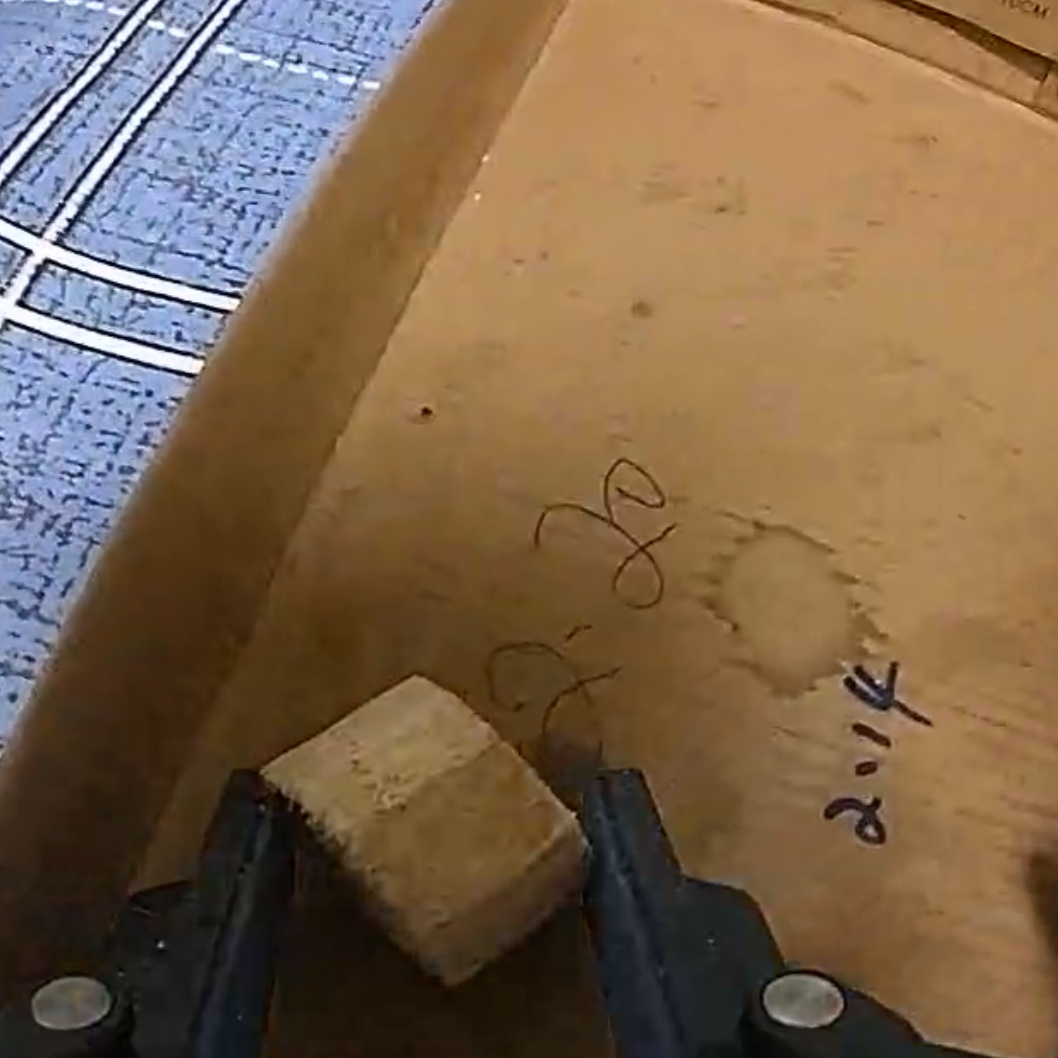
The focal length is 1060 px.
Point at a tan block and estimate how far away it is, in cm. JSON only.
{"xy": [447, 835], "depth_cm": 10.2}
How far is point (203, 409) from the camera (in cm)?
11.9
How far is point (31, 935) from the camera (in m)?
0.10
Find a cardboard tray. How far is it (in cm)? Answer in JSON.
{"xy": [782, 308], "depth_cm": 18.3}
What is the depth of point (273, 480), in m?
0.14
